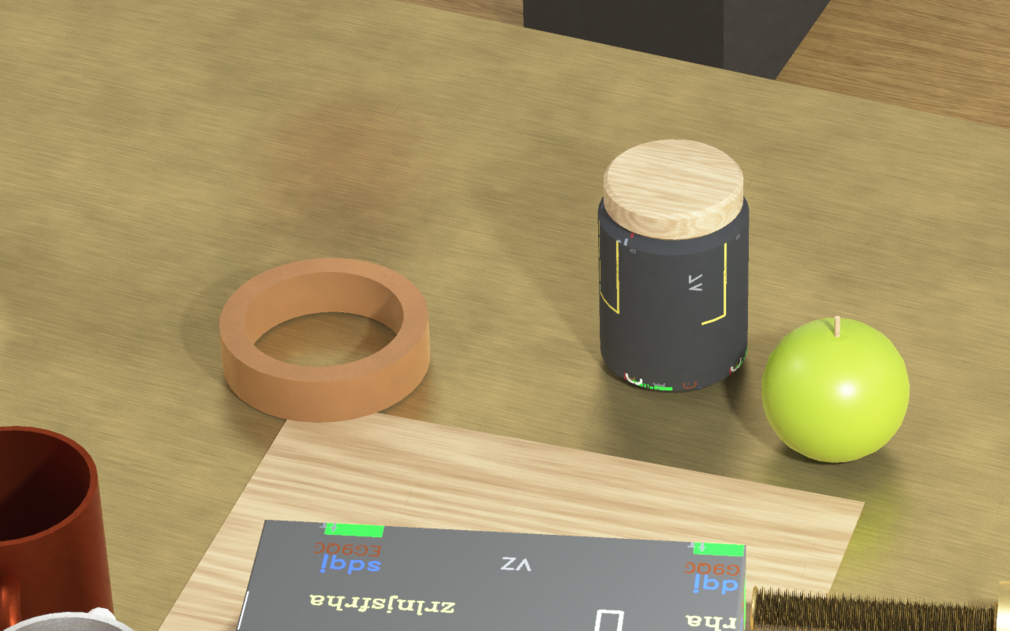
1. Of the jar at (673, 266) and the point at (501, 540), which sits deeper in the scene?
the jar at (673, 266)
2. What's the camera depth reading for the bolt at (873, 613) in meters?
approximately 1.62m
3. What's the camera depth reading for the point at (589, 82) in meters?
approximately 2.01m
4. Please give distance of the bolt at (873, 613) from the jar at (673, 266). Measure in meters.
approximately 0.21m
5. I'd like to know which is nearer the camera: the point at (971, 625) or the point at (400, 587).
the point at (400, 587)
